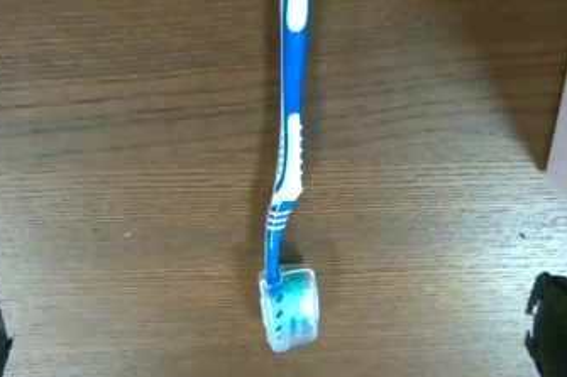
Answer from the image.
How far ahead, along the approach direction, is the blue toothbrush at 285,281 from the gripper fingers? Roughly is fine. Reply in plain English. The approach-axis offset between the TCP and the blue toothbrush at 285,281 is 11 cm.
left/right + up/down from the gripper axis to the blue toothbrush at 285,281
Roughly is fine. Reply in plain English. The alignment correction needed for the blue toothbrush at 285,281 in the gripper frame is 1 cm to the right and 9 cm down.
